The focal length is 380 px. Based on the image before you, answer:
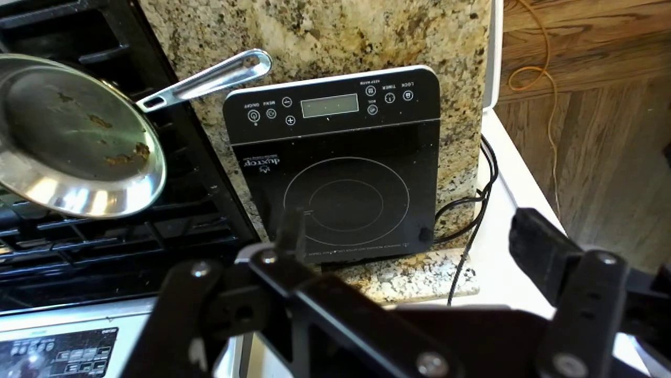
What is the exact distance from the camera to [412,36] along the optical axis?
0.50 meters

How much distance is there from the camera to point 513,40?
1.50 m

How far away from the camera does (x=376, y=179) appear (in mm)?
590

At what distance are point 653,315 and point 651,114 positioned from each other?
213.6 cm

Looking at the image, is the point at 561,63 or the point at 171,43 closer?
the point at 171,43

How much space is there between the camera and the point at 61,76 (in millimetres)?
480

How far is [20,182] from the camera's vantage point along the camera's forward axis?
0.55m

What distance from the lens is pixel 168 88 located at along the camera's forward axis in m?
0.44

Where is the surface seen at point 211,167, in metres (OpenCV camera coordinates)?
(-0.201, -0.036, 0.612)

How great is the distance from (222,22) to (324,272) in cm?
52.9

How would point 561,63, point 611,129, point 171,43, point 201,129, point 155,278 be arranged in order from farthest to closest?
1. point 611,129
2. point 561,63
3. point 155,278
4. point 201,129
5. point 171,43

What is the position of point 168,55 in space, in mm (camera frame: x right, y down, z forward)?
(-225, -178, 511)

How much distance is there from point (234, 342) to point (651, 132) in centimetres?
208.9

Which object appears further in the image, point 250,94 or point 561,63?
point 561,63

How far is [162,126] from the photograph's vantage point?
21.65 inches

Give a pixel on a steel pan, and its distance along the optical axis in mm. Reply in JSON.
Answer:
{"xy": [79, 137], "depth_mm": 550}

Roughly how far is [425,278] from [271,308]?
0.70 metres

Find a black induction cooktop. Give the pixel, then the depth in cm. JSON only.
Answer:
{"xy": [341, 205], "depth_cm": 62.7}

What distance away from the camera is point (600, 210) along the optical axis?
84.47 inches
